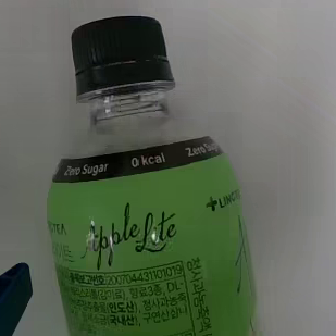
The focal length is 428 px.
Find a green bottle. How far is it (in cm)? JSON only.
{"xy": [164, 278], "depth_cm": 11.4}
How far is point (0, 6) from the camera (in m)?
0.163
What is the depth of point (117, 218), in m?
0.113
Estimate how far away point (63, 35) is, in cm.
16.9
